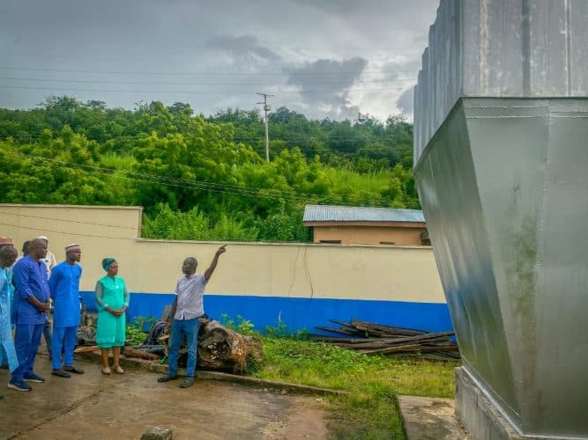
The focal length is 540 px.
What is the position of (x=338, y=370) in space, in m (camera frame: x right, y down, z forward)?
(0.75, 2.50, 8.92)

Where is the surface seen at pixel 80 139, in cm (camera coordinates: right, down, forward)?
(-1034, -391, 2633)

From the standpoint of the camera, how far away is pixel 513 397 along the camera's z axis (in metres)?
3.65

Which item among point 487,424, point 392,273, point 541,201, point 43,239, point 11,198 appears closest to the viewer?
point 541,201

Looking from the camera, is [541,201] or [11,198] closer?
[541,201]

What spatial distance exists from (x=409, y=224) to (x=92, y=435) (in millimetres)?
11530

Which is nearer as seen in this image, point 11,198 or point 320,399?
point 320,399

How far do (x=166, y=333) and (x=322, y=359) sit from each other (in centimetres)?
275

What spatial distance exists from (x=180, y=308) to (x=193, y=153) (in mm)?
16035

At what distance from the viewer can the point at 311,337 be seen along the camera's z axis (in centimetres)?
1219

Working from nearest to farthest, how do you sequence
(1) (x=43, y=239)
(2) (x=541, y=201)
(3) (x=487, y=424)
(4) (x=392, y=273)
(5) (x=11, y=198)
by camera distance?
(2) (x=541, y=201), (3) (x=487, y=424), (1) (x=43, y=239), (4) (x=392, y=273), (5) (x=11, y=198)

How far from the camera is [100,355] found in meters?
8.37

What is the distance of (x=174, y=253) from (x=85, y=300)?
2275 mm

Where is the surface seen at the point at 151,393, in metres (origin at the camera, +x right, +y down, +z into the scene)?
(-1.82, 2.22, 6.91)

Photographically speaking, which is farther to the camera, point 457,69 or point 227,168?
point 227,168

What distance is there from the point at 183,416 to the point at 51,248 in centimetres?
850

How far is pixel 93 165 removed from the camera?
78.4 ft

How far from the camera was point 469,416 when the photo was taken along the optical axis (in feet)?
17.6

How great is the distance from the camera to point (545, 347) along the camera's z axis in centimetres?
339

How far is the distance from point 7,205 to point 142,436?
10083 millimetres

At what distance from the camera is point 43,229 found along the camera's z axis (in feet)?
42.6

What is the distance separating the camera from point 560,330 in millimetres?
3360

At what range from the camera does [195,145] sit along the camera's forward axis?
74.8 feet
